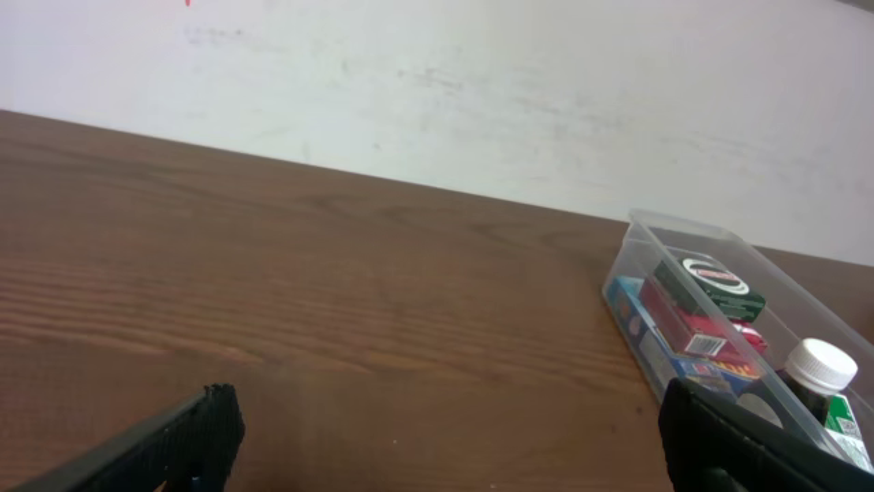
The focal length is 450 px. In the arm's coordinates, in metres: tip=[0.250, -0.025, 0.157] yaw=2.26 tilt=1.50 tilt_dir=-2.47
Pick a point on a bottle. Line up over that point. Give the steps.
Bottle: pixel (817, 373)
Going straight down, the gripper lands: below the picture
Offset right in the picture ≈ 0.254 m
Offset up in the picture ≈ 0.128 m
Picture right, in the arm's axes = (cos(yaw), sin(yaw)) = (cos(2.26), sin(2.26)) = (-0.636, 0.772)
Picture up, in the arm's axes = (-sin(yaw), cos(yaw)) = (-0.772, -0.636)
Move = offset right × picture right + offset up × picture up = 0.254 × (-0.636, 0.772) + 0.128 × (-0.772, -0.636) = (-0.260, 0.115) m
Target = tip + move = (0.250, -0.025) + (-0.260, 0.115) = (-0.010, 0.090) m
Length of the move = √((-0.260)² + 0.115²) = 0.284 m
Already lined up (within 0.02 m)? 0.284 ≥ 0.02, so no
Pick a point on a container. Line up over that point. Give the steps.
Container: pixel (802, 313)
Going straight down, the gripper lands: below the picture
Offset right in the picture ≈ 0.344 m
Offset up in the picture ≈ 0.235 m
Picture right, in the arm's axes = (cos(yaw), sin(yaw)) = (cos(2.26), sin(2.26)) = (-0.636, 0.772)
Picture up, in the arm's axes = (-sin(yaw), cos(yaw)) = (-0.772, -0.636)
Move = offset right × picture right + offset up × picture up = 0.344 × (-0.636, 0.772) + 0.235 × (-0.772, -0.636) = (-0.400, 0.116) m
Target = tip + move = (0.250, -0.025) + (-0.400, 0.116) = (-0.150, 0.091) m
Length of the move = √((-0.400)² + 0.116²) = 0.416 m
Already lined up (within 0.02 m)? 0.416 ≥ 0.02, so no
